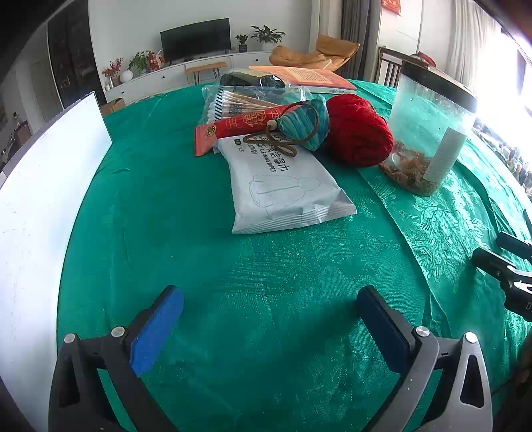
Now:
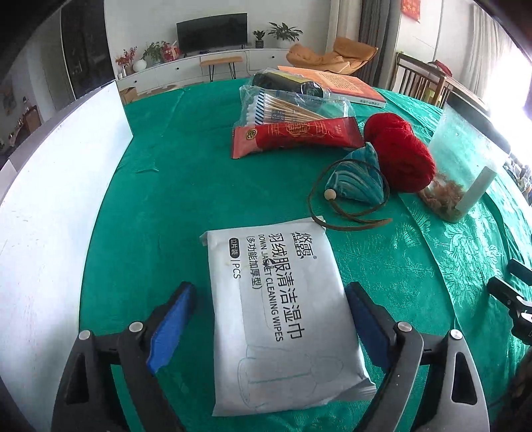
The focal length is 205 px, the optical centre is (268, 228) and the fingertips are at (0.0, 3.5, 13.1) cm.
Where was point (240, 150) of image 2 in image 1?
[202, 147]
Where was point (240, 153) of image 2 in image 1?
[203, 150]
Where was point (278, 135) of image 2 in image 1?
[236, 127]
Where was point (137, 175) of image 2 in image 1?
[112, 176]
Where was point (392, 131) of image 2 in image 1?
[346, 108]
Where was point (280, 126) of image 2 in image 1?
[238, 118]
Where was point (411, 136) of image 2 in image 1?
[364, 109]
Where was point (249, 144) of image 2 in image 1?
[210, 140]
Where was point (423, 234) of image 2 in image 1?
[386, 207]
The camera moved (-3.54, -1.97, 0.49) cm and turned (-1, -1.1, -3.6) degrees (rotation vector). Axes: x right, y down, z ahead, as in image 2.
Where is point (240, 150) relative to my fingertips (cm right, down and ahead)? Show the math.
Match in image 1: (202, 147)
Lens distortion: too large to triangulate
Depth by eye ≈ 19.0 cm
Right of the camera ≈ -2.8 cm
Down from the camera ≈ -7.7 cm
From the fingertips = (right, down, depth) - fingertips = (-2.8, -7.7, 19.0) - (0.0, 3.5, 13.1) = (-2.8, -11.2, 5.9) cm
Would the fingertips close on that exact spot? no
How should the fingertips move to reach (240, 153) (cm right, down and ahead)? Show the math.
Match in image 1: (203, 150)
Lens distortion: too large to triangulate
Depth by eye ≈ 19.1 cm
Right of the camera ≈ -2.8 cm
Down from the camera ≈ -7.4 cm
From the fingertips = (right, down, depth) - fingertips = (-2.8, -7.4, 19.1) - (0.0, 3.5, 13.1) = (-2.8, -10.9, 6.0) cm
Would the fingertips close on that exact spot? no
